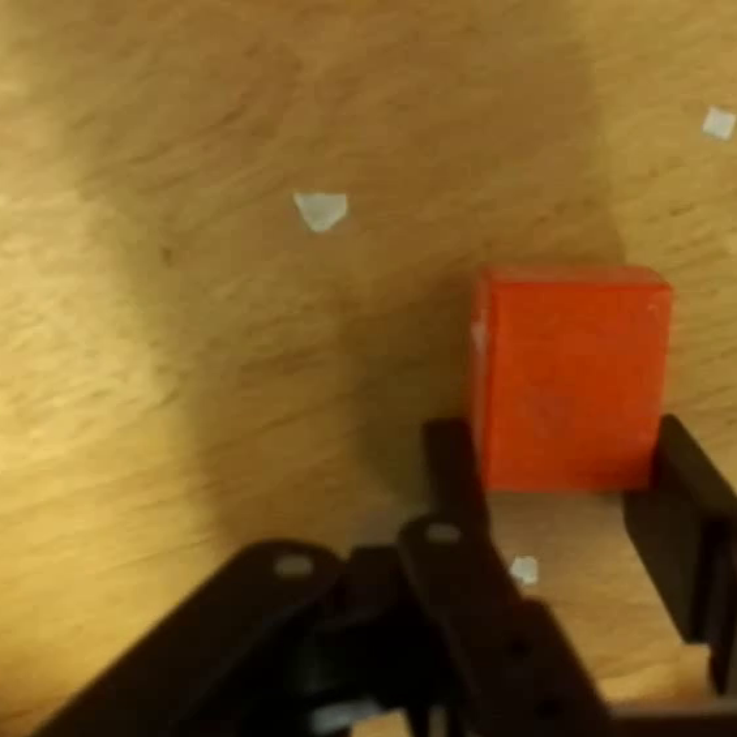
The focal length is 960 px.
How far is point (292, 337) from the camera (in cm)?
16.0
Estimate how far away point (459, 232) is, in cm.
15.6
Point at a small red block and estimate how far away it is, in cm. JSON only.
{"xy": [570, 321], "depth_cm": 14.3}
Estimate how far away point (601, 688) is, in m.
0.184
